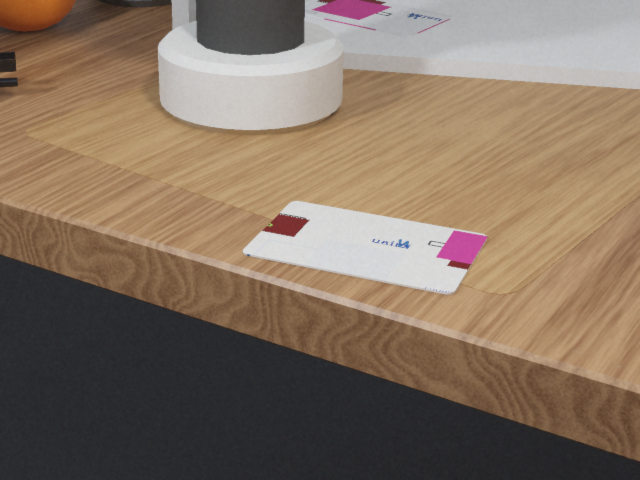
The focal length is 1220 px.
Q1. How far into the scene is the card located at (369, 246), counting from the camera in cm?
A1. About 48.5 centimeters.

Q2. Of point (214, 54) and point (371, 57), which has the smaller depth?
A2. Point (214, 54).

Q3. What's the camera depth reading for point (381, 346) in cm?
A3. About 44.7 centimeters.

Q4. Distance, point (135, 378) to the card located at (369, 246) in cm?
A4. About 109.4 centimeters.

